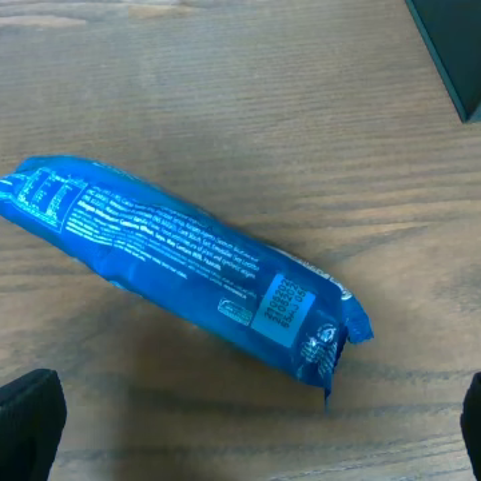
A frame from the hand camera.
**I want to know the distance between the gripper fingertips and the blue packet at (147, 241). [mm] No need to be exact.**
about 98 millimetres

